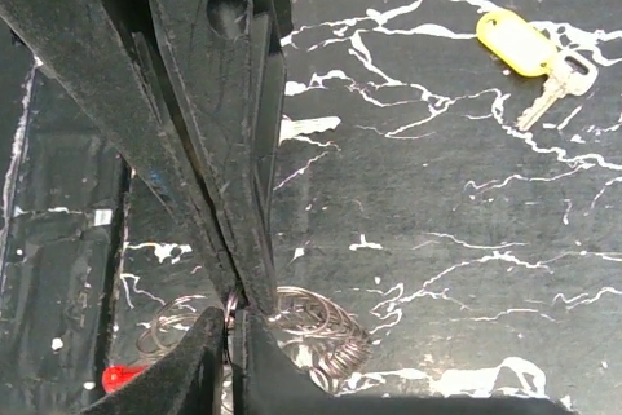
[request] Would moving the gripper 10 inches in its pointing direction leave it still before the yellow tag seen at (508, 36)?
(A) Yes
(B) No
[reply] B
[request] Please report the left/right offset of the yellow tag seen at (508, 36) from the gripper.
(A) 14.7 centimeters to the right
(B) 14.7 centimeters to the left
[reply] A
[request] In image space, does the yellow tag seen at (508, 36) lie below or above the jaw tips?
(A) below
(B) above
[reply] B
